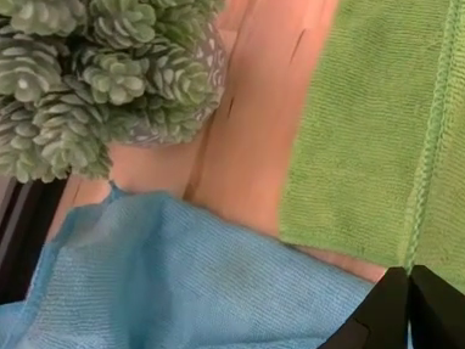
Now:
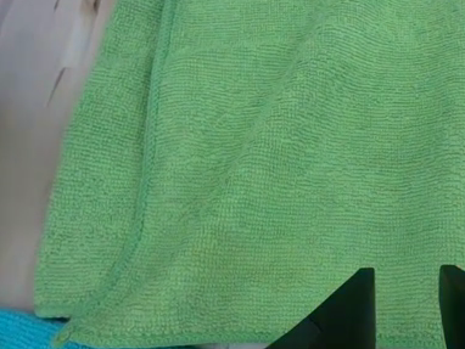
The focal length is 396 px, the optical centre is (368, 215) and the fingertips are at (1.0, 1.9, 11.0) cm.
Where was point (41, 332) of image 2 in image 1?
[284, 256]
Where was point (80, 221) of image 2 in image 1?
[313, 166]
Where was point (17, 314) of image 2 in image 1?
[266, 237]
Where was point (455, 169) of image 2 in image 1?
out of view
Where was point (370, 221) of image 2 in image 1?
out of view
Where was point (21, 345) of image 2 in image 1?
[271, 264]
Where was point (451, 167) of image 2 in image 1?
out of view
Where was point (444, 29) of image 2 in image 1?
out of view
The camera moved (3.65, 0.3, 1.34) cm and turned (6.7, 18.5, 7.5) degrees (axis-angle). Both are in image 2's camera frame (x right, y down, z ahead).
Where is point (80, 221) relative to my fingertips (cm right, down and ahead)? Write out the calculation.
Match in image 1: (313, 166)
Lens distortion: small
With the camera's turn undone = (313, 166) rotated by (-6.7, -18.5, -7.5) degrees = (169, 227)
Disparity in x = 169 - 80 = 89 px
Pixels from centre = 169 - 368 = -199 px
Depth = (focal length × move right - pixels from centre × move ahead) / disparity = (396 × 3.65 - (-199) × 1.34) / 89 = (1445.4 - (-266.66)) / 89 = 1712.06 / 89 = 19.2 cm
Right of the camera ≈ -14.1 cm
Down from the camera ≈ 0.3 cm
From the fingertips = (right, down, depth) - fingertips = (-14.1, 0.3, 19.2) - (1.0, 1.9, 11.0) = (-15.1, -1.6, 8.2) cm
Between the fingers? no
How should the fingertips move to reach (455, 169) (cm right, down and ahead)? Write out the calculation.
Match in image 1: out of view, so can't triangulate
Estimated depth ≈ 18.6 cm
Right of the camera = (x - centre x) × depth / focal length = (455 - 368) × 18.6 / 396 = 4.1 cm
Down from the camera = (y - centre y) × depth / focal length = (169 - 215) × 18.6 / 396 = -2.2 cm
From the fingertips = (right, down, depth) - fingertips = (4.1, -2.2, 18.6) - (1.0, 1.9, 11.0) = (3.1, -4.1, 7.6) cm
Between the fingers? no
